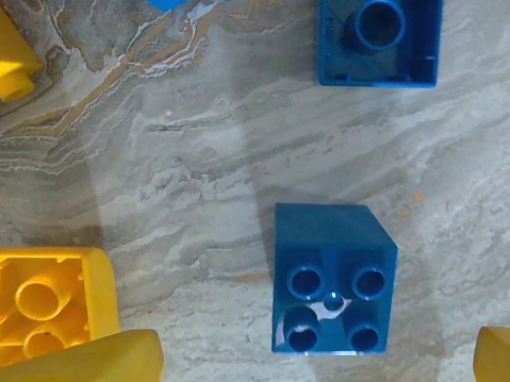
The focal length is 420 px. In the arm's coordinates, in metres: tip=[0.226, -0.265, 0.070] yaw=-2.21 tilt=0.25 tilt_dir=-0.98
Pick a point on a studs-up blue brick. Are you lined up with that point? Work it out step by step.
Studs-up blue brick: pixel (332, 292)
Spot straight below the gripper: (312, 324)
Error right in the picture ≈ 0.005 m
Error up in the picture ≈ 0.008 m
Picture right, in the arm's axes = (cos(yaw), sin(yaw)) = (cos(-2.21), sin(-2.21)) = (-0.597, -0.803)
Picture up, in the arm's axes = (-sin(yaw), cos(yaw)) = (0.803, -0.597)
Move = error right · picture right + error up · picture up = 0.005 · (-0.597, -0.803) + 0.008 · (0.803, -0.597) = (0.003, -0.009) m
New position = tip + move = (0.226, -0.265) + (0.003, -0.009) = (0.229, -0.274) m
Distance to move = √(0.003² + (-0.009)²) = 0.009 m
Lined up (within 0.02 m)? 0.009 < 0.02, so yes
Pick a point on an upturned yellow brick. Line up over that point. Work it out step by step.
Upturned yellow brick: pixel (34, 302)
Spot straight below the gripper: (312, 324)
Error right in the picture ≈ -0.080 m
Error up in the picture ≈ -0.001 m
Picture right, in the arm's axes = (cos(yaw), sin(yaw)) = (cos(-2.21), sin(-2.21)) = (-0.597, -0.803)
Picture up, in the arm's axes = (-sin(yaw), cos(yaw)) = (0.803, -0.597)
Move = error right · picture right + error up · picture up = -0.080 · (-0.597, -0.803) + (-0.001) · (0.803, -0.597) = (0.047, 0.065) m
New position = tip + move = (0.226, -0.265) + (0.047, 0.065) = (0.273, -0.200) m
Distance to move = √(0.047² + 0.065²) = 0.080 m
Lined up before the move (within 0.02 m)? 0.080 ≥ 0.02, so no
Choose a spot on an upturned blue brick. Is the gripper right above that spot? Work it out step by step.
Upturned blue brick: pixel (380, 20)
Spot straight below the gripper: (312, 324)
Error right in the picture ≈ 0.021 m
Error up in the picture ≈ 0.078 m
Picture right, in the arm's axes = (cos(yaw), sin(yaw)) = (cos(-2.21), sin(-2.21)) = (-0.597, -0.803)
Picture up, in the arm's axes = (-sin(yaw), cos(yaw)) = (0.803, -0.597)
Move = error right · picture right + error up · picture up = 0.021 · (-0.597, -0.803) + 0.078 · (0.803, -0.597) = (0.050, -0.063) m
New position = tip + move = (0.226, -0.265) + (0.050, -0.063) = (0.276, -0.328) m
Distance to move = √(0.050² + (-0.063)²) = 0.080 m
Lined up (within 0.02 m)? 0.080 ≥ 0.02, so no
